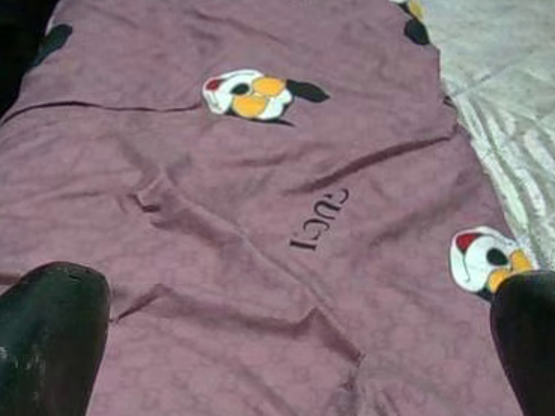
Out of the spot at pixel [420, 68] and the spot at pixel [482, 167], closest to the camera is the spot at pixel [482, 167].
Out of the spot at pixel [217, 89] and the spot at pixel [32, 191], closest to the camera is the spot at pixel [32, 191].
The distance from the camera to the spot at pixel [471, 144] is 63 cm.
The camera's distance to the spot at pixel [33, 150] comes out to 59 cm.
